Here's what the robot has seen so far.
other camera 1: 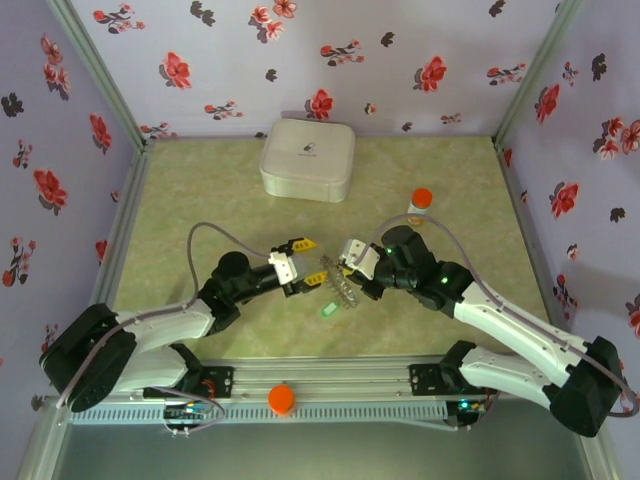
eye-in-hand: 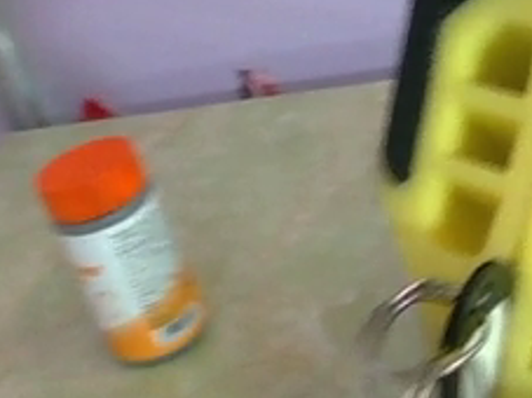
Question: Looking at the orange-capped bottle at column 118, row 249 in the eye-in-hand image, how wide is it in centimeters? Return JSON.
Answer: {"value_cm": 5}

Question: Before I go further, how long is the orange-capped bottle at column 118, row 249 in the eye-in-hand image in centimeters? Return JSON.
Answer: {"value_cm": 12}

